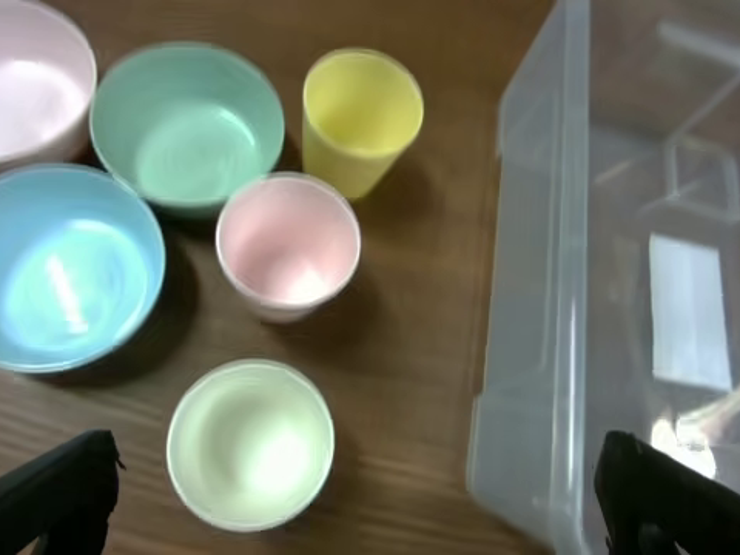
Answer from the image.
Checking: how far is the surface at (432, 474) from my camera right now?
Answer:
Roughly 32.9 cm from the viewpoint.
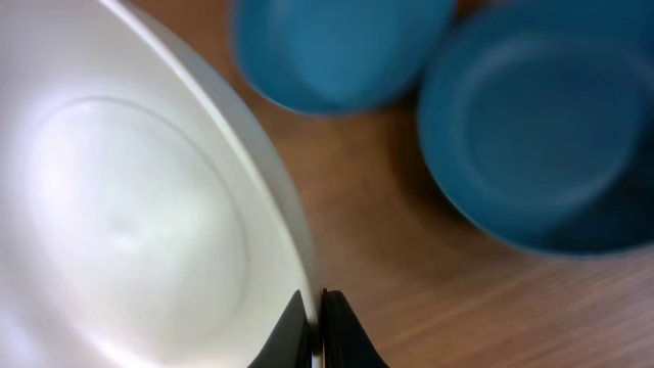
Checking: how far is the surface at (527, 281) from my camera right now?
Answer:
Roughly 27.0 cm from the viewpoint.
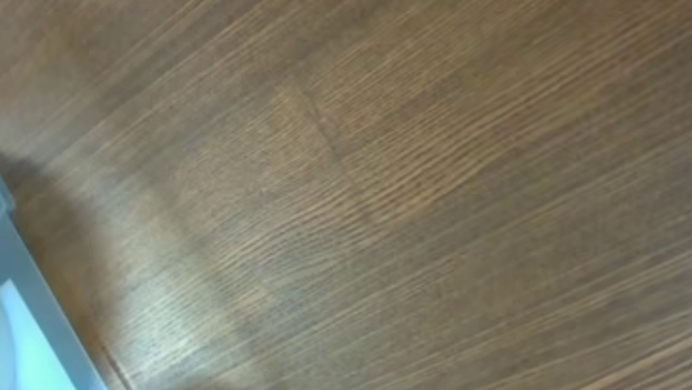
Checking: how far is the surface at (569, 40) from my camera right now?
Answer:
Roughly 30.9 cm from the viewpoint.
